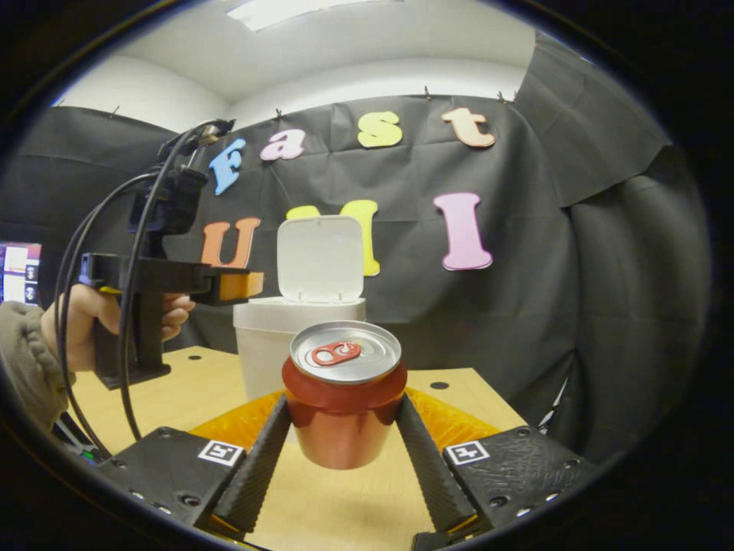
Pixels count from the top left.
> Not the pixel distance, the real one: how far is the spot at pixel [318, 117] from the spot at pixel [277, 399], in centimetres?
132.5 centimetres
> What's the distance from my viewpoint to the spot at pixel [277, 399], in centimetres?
11.3 centimetres
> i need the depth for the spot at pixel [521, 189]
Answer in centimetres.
71.4 centimetres
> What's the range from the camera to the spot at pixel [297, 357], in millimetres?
101 millimetres
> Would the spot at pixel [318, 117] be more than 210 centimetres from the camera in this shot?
No
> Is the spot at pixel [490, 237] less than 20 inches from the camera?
No
